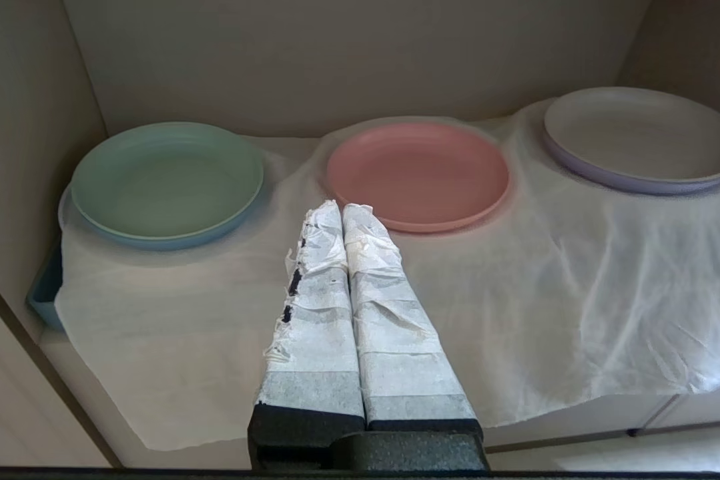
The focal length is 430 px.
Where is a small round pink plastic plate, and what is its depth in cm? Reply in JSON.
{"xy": [421, 170], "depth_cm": 50.8}
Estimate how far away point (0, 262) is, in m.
0.36
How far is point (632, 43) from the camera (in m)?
0.64
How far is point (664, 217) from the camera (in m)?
0.44
